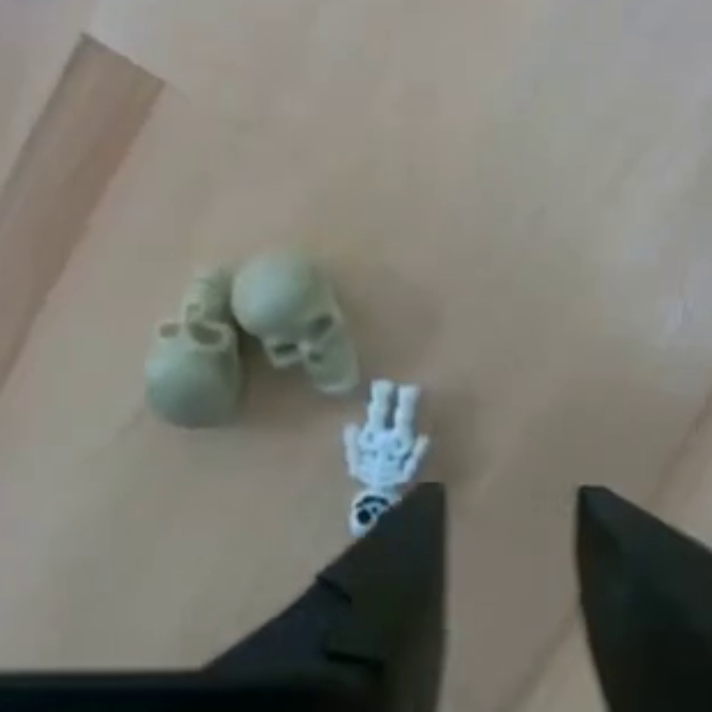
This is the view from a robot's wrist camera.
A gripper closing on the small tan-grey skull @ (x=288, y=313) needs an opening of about 0.018 meters.
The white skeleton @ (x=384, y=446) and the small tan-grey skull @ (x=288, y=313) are 0.036 meters apart.
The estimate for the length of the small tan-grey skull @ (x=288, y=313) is 0.036 meters.
